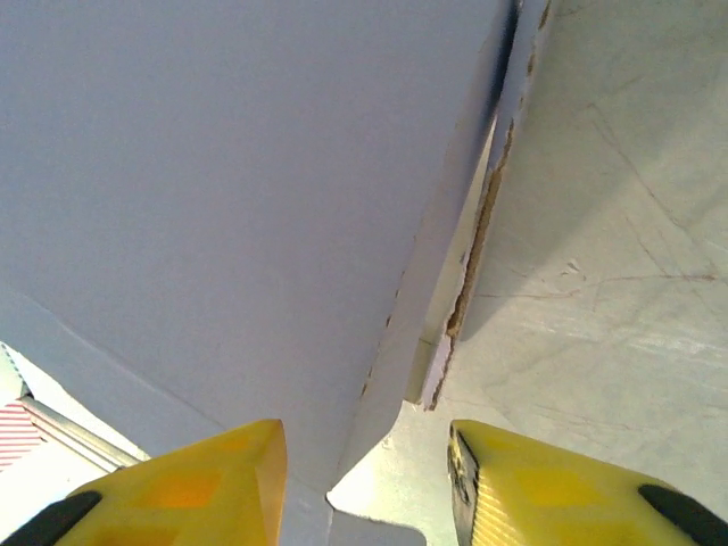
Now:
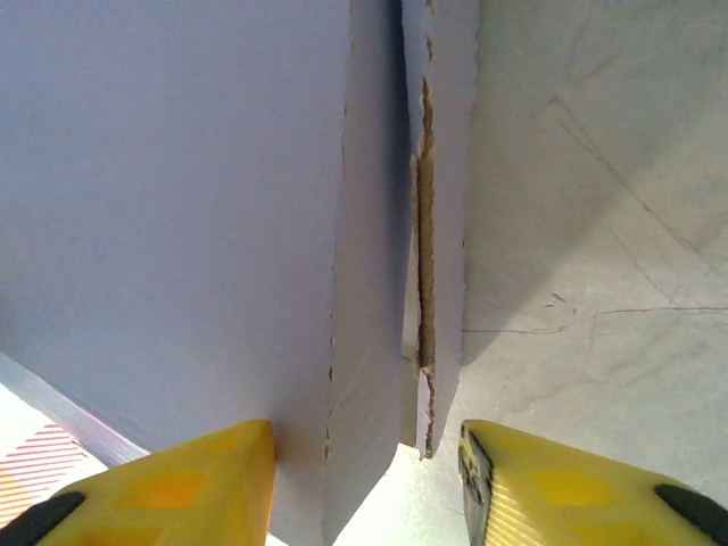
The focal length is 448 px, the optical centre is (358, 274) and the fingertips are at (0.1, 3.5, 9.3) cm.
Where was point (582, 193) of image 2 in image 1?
[603, 180]
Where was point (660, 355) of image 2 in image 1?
[649, 317]
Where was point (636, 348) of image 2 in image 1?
[630, 311]
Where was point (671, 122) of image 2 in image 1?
[676, 127]
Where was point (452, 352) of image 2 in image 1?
[471, 316]
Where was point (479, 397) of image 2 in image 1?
[490, 358]
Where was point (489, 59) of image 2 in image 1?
[546, 70]
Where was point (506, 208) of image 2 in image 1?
[540, 190]
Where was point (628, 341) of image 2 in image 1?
[625, 305]
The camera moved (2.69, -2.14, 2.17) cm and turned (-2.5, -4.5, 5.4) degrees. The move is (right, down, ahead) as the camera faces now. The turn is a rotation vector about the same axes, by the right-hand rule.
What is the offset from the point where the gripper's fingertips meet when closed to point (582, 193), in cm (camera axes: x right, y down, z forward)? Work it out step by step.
Match in image 1: (603, 180)
Lens distortion: small
With the camera's turn undone = (603, 180) rotated by (2.5, 4.5, -5.4) degrees = (642, 129)
Shift in y = 129 - 193 = -64 px
Pixels from centre = 129 - 274 = -145 px
Depth = (focal length * move down - pixels from centre * move ahead) / shift = (448 * (-2.14) - (-145) * 2.17) / (-64) = (-958.72 - (-314.65)) / (-64) = -644.07 / (-64) = 10.1 cm
Right of the camera = (x - centre x) * depth / focal length = (582 - 358) * 10.1 / 448 = 5.0 cm
Down from the camera = (y - centre y) * depth / focal length = (193 - 274) * 10.1 / 448 = -1.8 cm
From the fingertips = (right, down, depth) - fingertips = (5.0, -1.8, 10.1) - (0.1, 3.5, 9.3) = (4.9, -5.3, 0.8) cm
Between the fingers? no
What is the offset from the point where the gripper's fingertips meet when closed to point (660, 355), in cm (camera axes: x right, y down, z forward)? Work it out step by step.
Match in image 1: (649, 317)
Lens distortion: small
With the camera's turn undone = (649, 317) rotated by (2.5, 4.5, -5.4) degrees = (703, 268)
Shift in y = 268 - 355 = -87 px
Pixels from centre = 268 - 274 = -6 px
Depth = (focal length * move down - pixels from centre * move ahead) / shift = (448 * (-2.14) - (-6) * 2.17) / (-87) = (-958.72 - (-13.02)) / (-87) = -945.7 / (-87) = 10.9 cm
Right of the camera = (x - centre x) * depth / focal length = (660 - 358) * 10.9 / 448 = 7.3 cm
Down from the camera = (y - centre y) * depth / focal length = (355 - 274) * 10.9 / 448 = 2.0 cm
From the fingertips = (right, down, depth) - fingertips = (7.3, 2.0, 10.9) - (0.1, 3.5, 9.3) = (7.2, -1.5, 1.6) cm
Between the fingers? no
